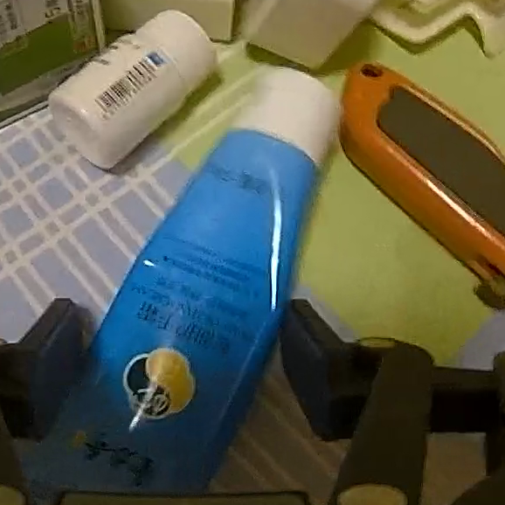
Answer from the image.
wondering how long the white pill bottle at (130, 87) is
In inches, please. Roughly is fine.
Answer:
About 2 in
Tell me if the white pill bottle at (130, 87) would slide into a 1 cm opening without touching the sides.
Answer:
Nope
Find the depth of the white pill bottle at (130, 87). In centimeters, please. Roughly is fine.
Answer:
About 18 cm
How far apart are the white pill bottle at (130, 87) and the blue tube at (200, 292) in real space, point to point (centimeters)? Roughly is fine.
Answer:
About 6 cm
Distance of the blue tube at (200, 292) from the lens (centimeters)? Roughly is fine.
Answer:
About 15 cm
